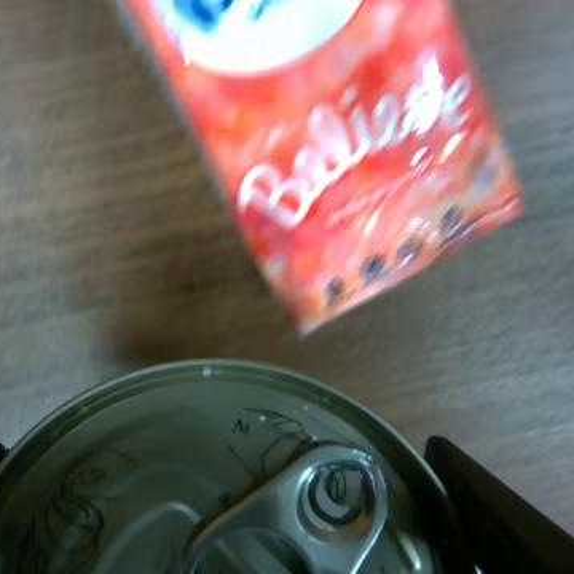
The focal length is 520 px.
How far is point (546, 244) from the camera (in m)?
0.13
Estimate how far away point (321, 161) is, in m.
0.09
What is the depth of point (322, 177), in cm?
8.9
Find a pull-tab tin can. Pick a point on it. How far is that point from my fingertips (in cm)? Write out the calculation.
Where the fingertips would meet: pixel (213, 471), depth ~ 9.5 cm
Pull-tab tin can: pixel (212, 467), depth ~ 7.6 cm
Ahead = object depth - fingertip depth = 7.6 - 9.5 = -1.9 cm
Right of the fingertips ~ 0.0 cm
Down from the fingertips ~ -0.7 cm
Distance = sqrt(ahead**2 + right**2 + down**2) = sqrt((-1.9)**2 + 0.0**2 + (-0.7)**2) = 2.0 cm
